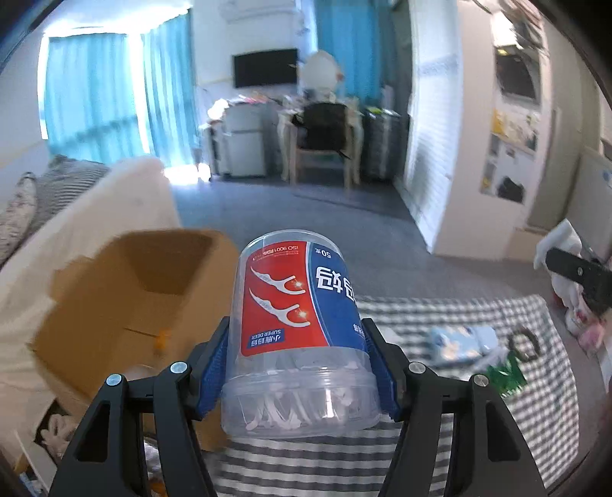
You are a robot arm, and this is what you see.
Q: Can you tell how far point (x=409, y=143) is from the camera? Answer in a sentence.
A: The camera sees point (x=409, y=143) at a depth of 161.8 cm.
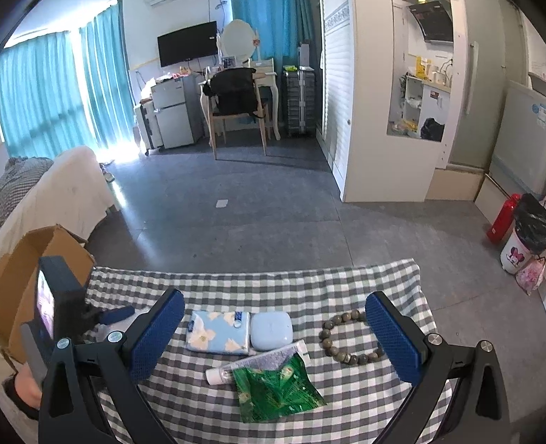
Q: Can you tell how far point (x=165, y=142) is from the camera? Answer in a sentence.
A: The camera sees point (x=165, y=142) at a depth of 220.1 cm.
